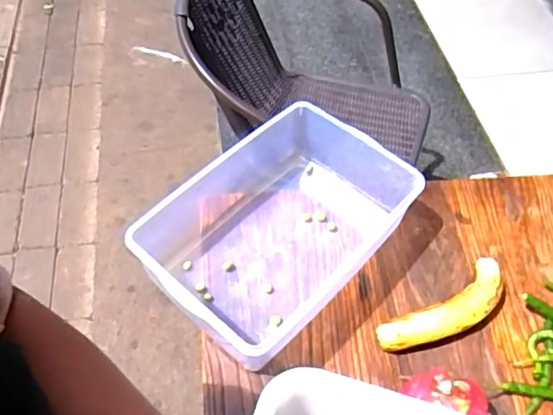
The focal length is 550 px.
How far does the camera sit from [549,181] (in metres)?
0.813

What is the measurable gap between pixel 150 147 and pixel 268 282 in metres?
1.137

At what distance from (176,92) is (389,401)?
1.567 m

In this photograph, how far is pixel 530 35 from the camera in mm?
2379

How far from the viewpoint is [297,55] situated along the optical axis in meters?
1.974

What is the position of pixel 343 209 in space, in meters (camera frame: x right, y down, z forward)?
(0.092, 0.003, 0.762)

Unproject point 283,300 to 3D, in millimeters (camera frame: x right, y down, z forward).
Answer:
(8, 114, 676)

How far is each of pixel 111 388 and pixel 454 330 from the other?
1.356ft

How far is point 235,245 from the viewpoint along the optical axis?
0.720m

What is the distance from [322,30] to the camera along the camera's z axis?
204.6 centimetres

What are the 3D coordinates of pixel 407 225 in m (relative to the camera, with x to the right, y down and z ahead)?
(0.177, 0.025, 0.745)

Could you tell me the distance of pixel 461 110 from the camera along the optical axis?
192.4 cm

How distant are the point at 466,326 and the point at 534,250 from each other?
0.183 metres

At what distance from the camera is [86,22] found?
2.026m

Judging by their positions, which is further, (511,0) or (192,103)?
(511,0)

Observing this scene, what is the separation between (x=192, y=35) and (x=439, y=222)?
24.02 inches

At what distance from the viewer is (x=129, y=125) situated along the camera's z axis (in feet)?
5.856

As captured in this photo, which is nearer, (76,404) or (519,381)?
(76,404)

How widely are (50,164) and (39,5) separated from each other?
80.4 cm

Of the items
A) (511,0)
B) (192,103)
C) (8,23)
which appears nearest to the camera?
(192,103)

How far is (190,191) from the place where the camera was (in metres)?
0.660

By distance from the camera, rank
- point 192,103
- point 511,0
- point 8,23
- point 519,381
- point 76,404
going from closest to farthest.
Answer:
point 76,404 → point 519,381 → point 192,103 → point 8,23 → point 511,0

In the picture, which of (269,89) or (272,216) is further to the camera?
(269,89)
